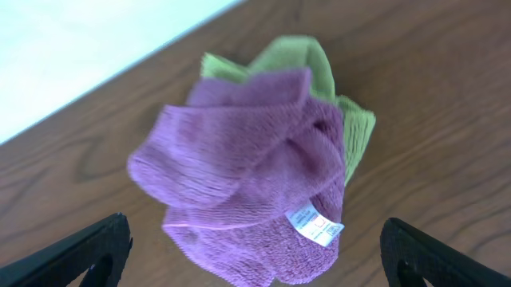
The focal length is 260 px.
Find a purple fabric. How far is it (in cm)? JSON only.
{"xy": [238, 156], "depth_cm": 17.2}
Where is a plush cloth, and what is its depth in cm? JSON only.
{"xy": [295, 51], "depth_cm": 21.4}
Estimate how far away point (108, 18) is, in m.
0.260
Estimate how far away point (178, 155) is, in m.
0.203
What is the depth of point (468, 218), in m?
0.188
